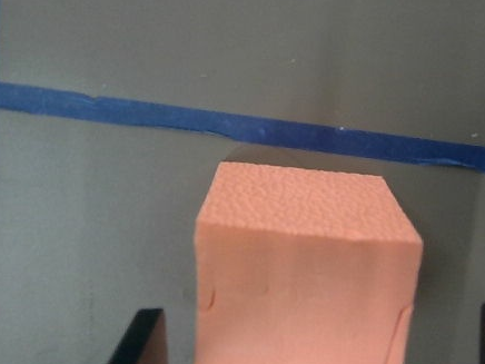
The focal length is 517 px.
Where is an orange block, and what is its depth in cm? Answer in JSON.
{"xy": [306, 274], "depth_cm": 13.2}
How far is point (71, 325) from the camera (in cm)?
20.0
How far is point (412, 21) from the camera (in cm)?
17.7
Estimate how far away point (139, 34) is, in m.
0.18
